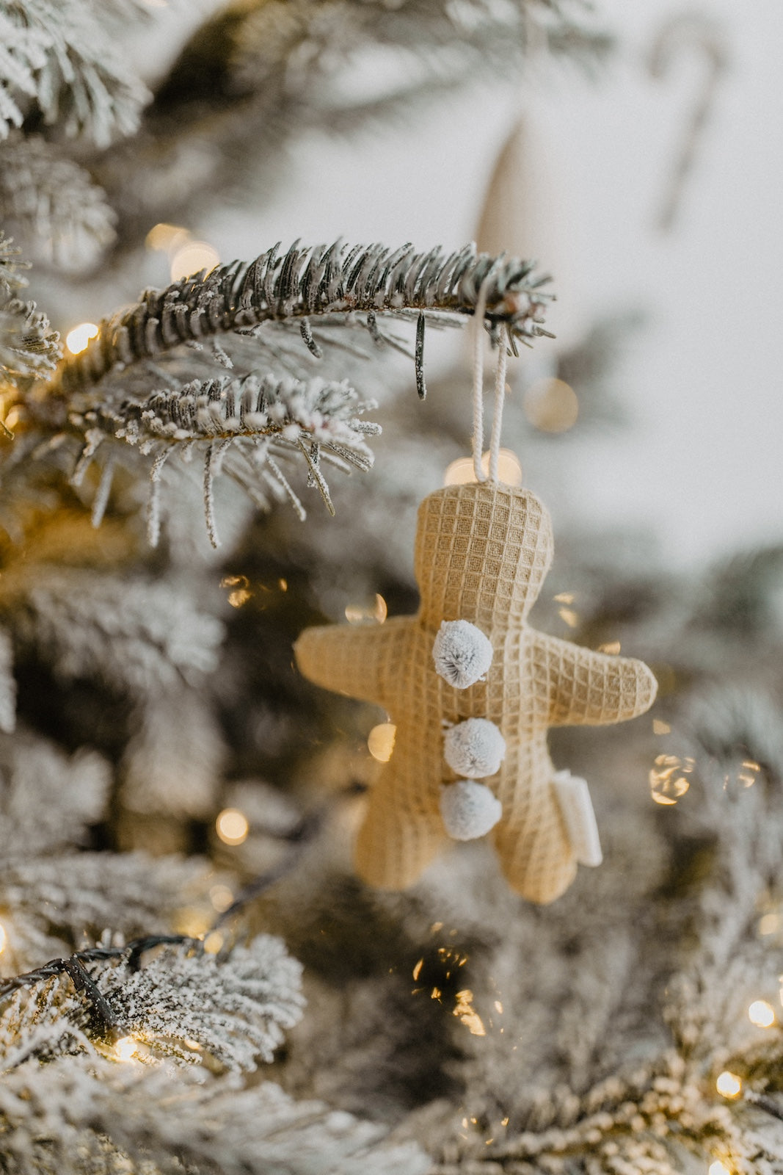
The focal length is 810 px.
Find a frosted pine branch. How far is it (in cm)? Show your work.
Location: (315, 301)
Endpoints: (61, 364), (540, 276)
Size in pixels = sqrt((540 - 61)**2 + (364 - 276)**2) = 487 px
Real size ~ 11.4 cm
Distance from the camera = focal length * real size / size in pixels = 810 * 11.4 / 487 = 19.0 cm
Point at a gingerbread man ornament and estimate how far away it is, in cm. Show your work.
Location: (478, 700)
Endpoints: (467, 485), (516, 891)
Size in pixels = sqrt((516 - 467)**2 + (891 - 485)**2) = 409 px
Real size ~ 12.1 cm
Distance from the camera = focal length * real size / size in pixels = 810 * 12.1 / 409 = 24.0 cm
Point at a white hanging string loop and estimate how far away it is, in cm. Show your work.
Location: (481, 391)
Endpoints: (487, 274), (489, 481)
Size in pixels = sqrt((489 - 487)**2 + (481 - 274)**2) = 207 px
Real size ~ 5.6 cm
Distance from the camera = focal length * real size / size in pixels = 810 * 5.6 / 207 = 21.9 cm
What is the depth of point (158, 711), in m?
0.335
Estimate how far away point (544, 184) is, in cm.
33.6
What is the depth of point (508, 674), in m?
0.235
